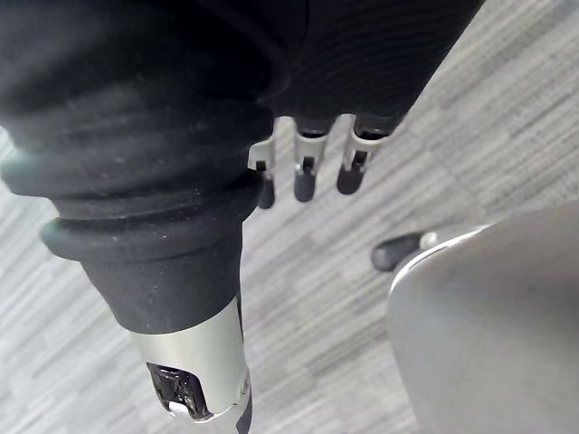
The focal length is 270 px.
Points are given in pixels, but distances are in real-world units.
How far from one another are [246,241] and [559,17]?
683 mm

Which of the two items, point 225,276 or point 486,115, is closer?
point 225,276

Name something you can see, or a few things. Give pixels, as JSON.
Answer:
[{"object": "carpet", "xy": [507, 118]}]

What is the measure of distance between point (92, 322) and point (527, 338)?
0.806 meters

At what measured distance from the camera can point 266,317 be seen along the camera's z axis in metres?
0.553

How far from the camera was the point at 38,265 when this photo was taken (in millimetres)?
739

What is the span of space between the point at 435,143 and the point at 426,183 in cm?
7.3

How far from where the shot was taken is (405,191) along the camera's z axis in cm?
49.4

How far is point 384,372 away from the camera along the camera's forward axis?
1.591ft

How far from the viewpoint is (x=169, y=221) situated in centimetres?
5.5

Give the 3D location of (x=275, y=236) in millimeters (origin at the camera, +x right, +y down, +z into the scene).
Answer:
(-13, 17, 562)

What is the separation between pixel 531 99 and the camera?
445 millimetres

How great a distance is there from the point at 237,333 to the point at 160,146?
0.059m

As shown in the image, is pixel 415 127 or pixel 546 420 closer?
pixel 546 420

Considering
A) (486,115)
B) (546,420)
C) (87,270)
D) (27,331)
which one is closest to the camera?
(87,270)

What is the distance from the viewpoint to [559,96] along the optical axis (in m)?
0.433

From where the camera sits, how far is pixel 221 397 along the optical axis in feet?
0.269

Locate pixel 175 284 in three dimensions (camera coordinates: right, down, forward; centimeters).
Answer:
(-2.4, 1.3, 6.3)
